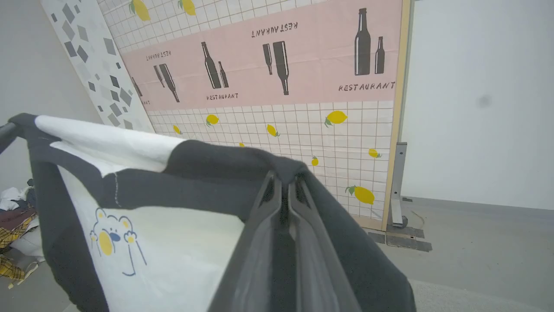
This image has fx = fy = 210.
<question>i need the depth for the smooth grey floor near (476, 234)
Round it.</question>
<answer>86 centimetres</answer>
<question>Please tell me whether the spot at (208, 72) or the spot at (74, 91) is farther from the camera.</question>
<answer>The spot at (74, 91)</answer>
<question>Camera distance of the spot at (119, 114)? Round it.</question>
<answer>134 centimetres</answer>
